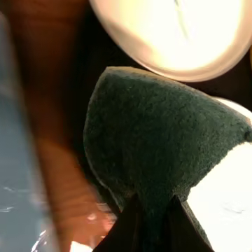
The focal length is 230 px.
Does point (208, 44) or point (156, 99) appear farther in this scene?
point (208, 44)

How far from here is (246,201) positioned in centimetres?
22.4

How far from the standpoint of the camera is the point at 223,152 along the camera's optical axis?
0.09 meters

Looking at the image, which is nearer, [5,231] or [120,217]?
[120,217]

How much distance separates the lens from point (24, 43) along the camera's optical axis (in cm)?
20.4

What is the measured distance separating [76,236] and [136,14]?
0.673 feet

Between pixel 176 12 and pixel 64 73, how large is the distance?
0.12 meters

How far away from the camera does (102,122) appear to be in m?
0.09

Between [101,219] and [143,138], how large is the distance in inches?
5.87

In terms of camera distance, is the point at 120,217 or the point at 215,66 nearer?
the point at 120,217

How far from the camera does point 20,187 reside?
0.659 feet

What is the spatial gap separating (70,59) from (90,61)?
0.68 inches

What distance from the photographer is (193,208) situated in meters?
0.21

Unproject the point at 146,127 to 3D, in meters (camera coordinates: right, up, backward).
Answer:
(0.008, -0.001, -0.084)

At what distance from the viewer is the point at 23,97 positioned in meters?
0.20

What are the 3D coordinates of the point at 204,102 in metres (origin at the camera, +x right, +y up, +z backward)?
(0.030, 0.009, -0.085)

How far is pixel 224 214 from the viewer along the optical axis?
217mm
